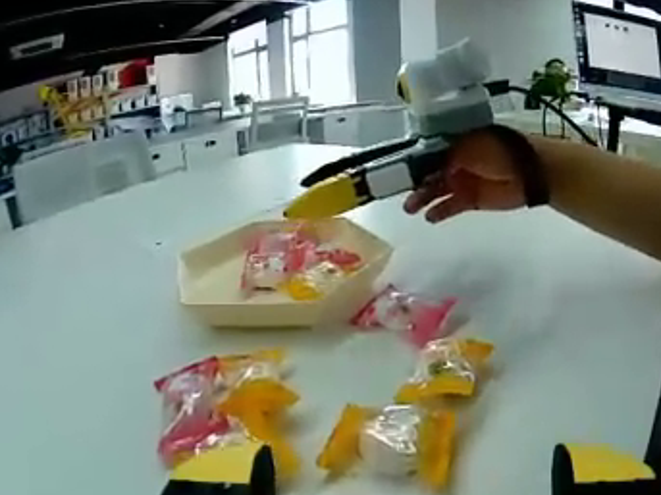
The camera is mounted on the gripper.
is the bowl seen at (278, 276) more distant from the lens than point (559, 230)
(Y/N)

N

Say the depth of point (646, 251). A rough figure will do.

Around 28 centimetres

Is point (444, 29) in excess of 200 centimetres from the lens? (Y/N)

Y

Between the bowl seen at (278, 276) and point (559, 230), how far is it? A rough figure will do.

Around 35 centimetres

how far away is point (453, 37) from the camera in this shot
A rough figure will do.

Around 434 centimetres

